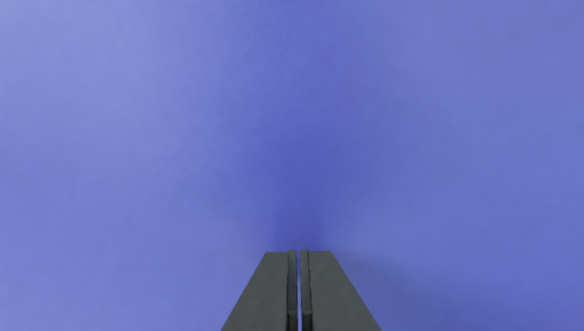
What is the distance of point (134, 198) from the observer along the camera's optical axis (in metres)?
0.112

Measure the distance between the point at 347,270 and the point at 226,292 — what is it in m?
0.031

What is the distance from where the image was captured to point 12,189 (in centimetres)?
11.2

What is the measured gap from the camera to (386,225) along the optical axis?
0.115 meters

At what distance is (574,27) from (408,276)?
0.223 feet

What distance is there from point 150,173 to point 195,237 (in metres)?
0.019

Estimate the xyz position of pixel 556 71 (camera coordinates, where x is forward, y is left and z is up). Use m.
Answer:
(0.104, -0.058, 0.021)

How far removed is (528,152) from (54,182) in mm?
111

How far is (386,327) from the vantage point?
0.124 meters

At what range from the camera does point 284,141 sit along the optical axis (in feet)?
0.356

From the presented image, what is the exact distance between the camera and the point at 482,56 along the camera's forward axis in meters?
0.103

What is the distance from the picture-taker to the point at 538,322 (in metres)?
0.123

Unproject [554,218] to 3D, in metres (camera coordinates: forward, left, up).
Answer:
(0.115, -0.064, -0.013)

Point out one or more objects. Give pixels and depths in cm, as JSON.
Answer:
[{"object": "tray", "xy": [291, 156], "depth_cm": 11.0}]

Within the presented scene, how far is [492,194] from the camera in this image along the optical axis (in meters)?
0.113
